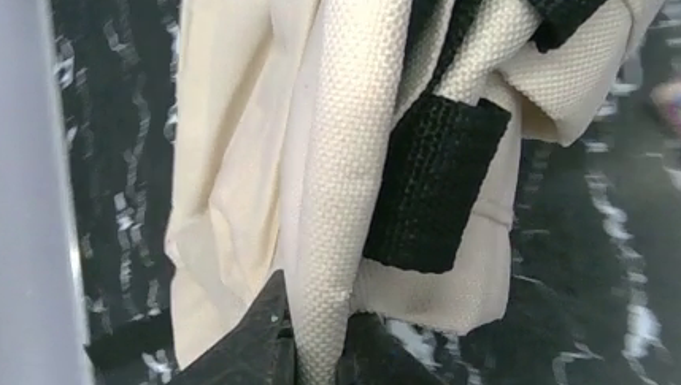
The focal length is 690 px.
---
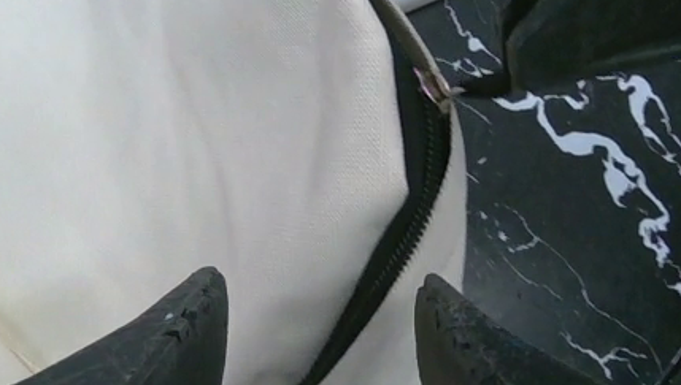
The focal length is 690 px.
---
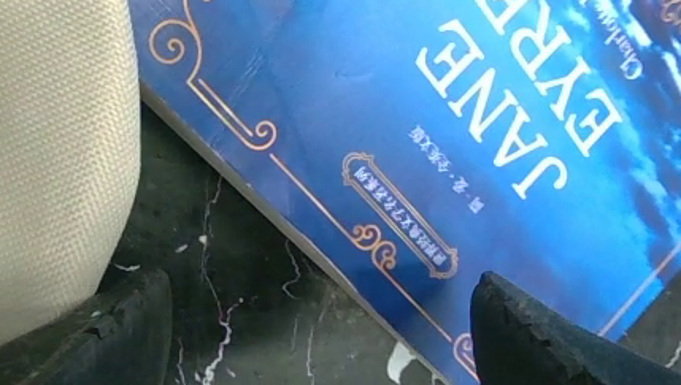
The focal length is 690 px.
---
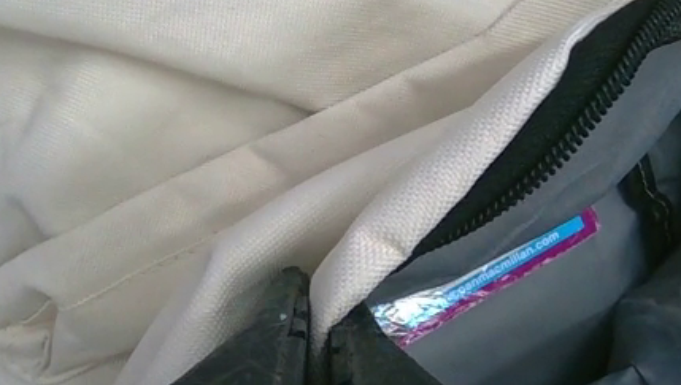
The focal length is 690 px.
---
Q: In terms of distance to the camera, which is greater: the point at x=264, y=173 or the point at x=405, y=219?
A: point at x=264, y=173
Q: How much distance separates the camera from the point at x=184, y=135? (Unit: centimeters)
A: 20.7
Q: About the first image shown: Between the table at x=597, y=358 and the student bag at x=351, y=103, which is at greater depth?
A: table
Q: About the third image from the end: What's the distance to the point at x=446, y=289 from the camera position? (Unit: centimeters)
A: 12.7
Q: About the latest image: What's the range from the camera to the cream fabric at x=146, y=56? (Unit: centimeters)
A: 19.3
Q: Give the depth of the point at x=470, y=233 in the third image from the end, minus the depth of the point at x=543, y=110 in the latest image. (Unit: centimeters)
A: 16.6
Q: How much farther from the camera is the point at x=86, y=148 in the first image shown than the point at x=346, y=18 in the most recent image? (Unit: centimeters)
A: 30.8
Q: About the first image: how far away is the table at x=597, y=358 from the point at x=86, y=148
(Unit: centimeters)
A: 38.2
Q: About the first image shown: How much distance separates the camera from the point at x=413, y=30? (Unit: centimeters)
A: 9.6
